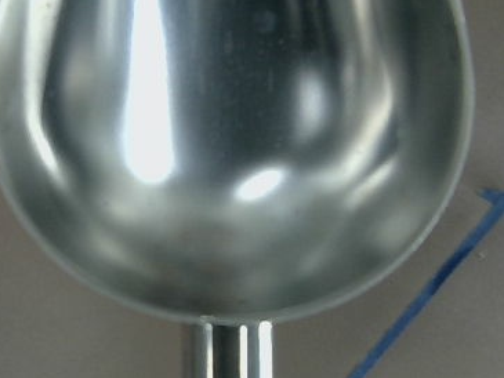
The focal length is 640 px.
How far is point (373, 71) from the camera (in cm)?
14.7
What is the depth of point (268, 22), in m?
0.149
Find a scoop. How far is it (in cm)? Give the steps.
Location: (227, 88)
Edges: (0, 184), (454, 184)
Size in the image = 454 - 0 = 454 px
Real size ≈ 10.5 cm
Depth = focal length * real size / size in the image = 640 * 10.5 / 454 = 14.8 cm
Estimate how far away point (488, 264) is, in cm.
41.7
